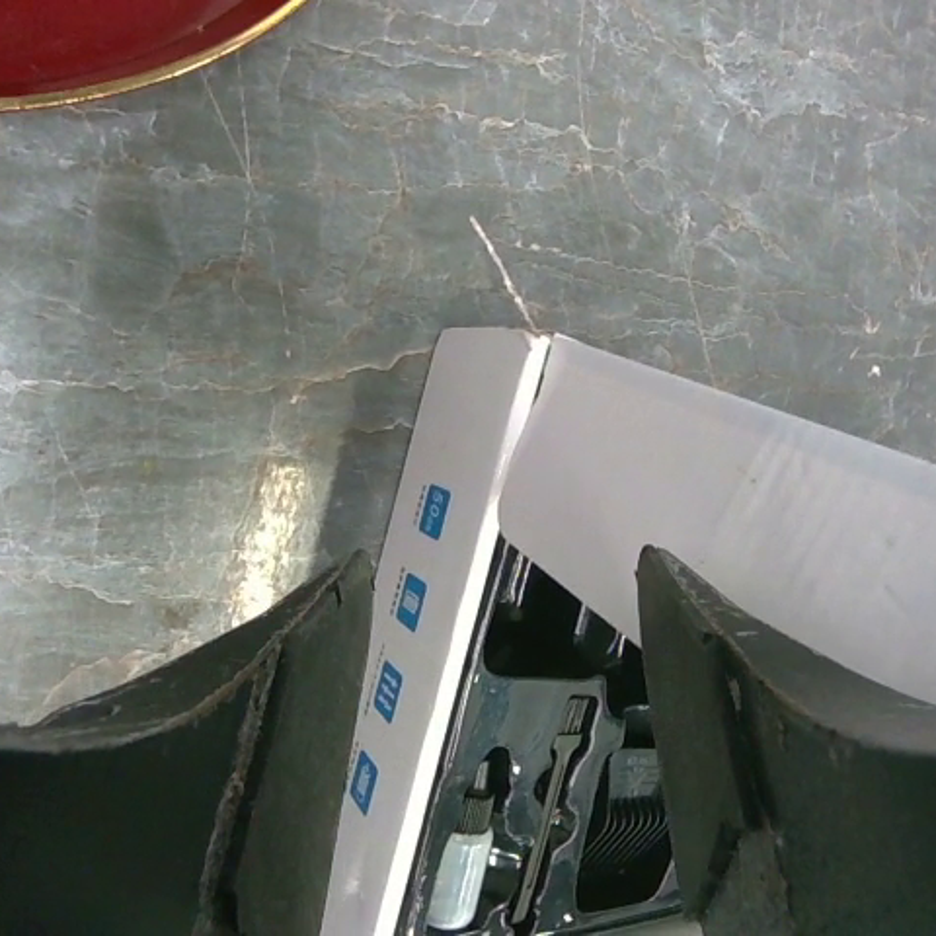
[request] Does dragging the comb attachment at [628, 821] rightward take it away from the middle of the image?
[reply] yes
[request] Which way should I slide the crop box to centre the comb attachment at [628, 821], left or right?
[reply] right
